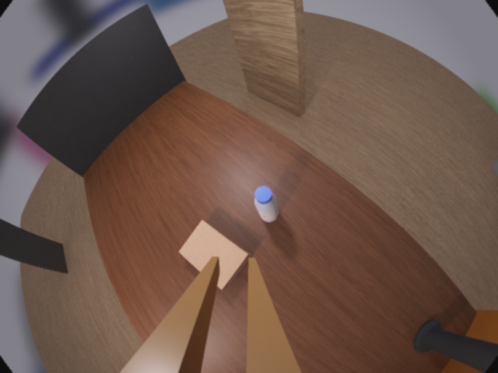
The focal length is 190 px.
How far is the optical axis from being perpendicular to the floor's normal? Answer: 62 deg
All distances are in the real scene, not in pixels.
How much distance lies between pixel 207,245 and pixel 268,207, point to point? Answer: 15.9 centimeters
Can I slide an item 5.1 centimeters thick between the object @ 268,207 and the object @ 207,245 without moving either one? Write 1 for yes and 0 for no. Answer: 1
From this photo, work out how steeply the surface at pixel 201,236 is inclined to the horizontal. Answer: 0 deg
